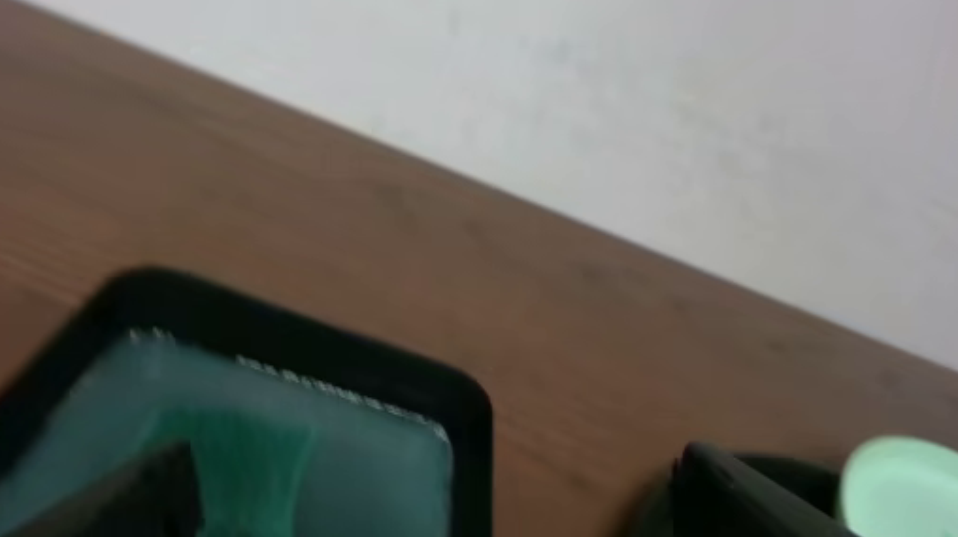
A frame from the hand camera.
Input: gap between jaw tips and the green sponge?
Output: 16.8 centimetres.
